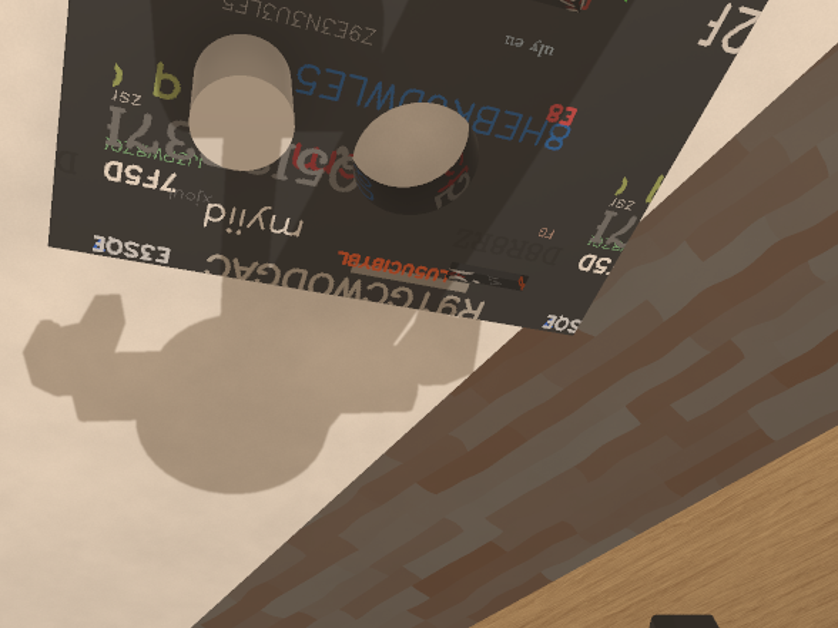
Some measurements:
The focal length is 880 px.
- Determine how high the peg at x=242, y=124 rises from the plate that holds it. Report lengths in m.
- Roughly 0.03 m.
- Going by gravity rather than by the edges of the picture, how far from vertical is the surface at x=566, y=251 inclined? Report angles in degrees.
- Roughly 90°.
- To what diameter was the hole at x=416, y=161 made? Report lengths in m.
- Roughly 0.04 m.
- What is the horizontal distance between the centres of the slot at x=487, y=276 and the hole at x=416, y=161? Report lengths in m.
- Roughly 0.06 m.
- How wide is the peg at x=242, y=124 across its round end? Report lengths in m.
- Roughly 0.03 m.
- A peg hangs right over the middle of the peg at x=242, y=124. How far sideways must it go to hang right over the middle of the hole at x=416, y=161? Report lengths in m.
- Roughly 0.06 m.
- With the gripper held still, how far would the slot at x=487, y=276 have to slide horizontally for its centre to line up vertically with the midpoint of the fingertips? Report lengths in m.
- Roughly 0.11 m.
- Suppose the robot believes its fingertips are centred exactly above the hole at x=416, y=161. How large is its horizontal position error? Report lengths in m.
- Roughly 0.06 m.
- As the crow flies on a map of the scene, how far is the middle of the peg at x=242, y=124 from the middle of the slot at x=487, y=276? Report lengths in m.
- Roughly 0.12 m.
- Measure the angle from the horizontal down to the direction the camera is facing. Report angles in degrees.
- Roughly 49°.
